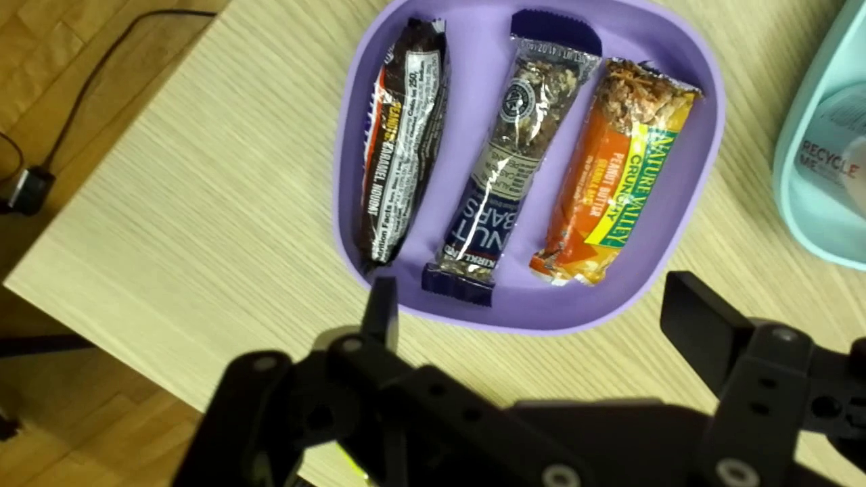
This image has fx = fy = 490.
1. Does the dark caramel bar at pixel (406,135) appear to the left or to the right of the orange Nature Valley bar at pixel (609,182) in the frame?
left
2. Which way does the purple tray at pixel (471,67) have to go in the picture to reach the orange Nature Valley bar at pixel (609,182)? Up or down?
down
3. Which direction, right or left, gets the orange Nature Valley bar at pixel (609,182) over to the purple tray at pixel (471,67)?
left
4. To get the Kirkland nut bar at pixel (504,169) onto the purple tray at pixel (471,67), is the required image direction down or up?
up
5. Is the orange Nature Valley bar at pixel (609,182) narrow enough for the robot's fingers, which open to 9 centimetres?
Yes
